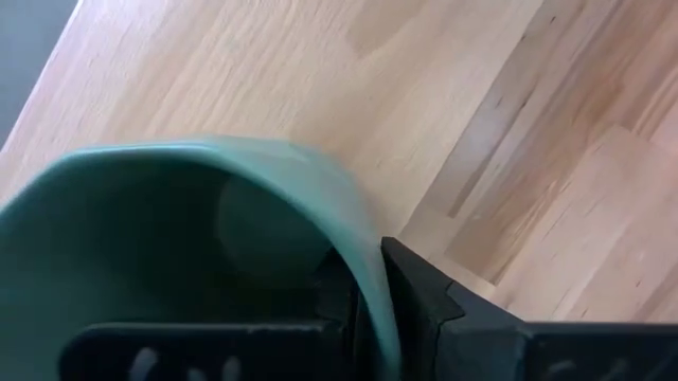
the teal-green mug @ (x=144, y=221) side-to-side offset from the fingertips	78 mm to the left
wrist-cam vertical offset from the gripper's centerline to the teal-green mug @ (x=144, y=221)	6 mm up
